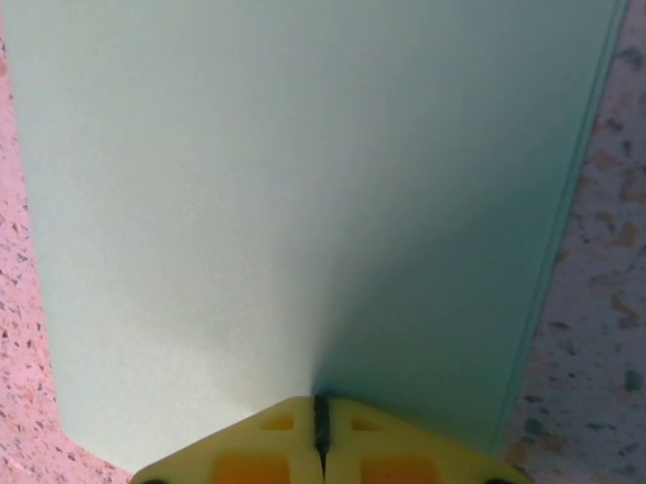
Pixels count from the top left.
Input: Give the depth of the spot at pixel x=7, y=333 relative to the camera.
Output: about 13.0 centimetres
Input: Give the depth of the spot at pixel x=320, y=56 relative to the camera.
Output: about 7.1 centimetres
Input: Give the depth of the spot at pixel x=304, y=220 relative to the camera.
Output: about 8.1 centimetres
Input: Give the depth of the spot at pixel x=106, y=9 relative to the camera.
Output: about 8.2 centimetres
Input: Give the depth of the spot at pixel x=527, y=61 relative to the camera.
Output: about 6.0 centimetres
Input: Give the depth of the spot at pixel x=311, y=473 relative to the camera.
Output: about 6.5 centimetres
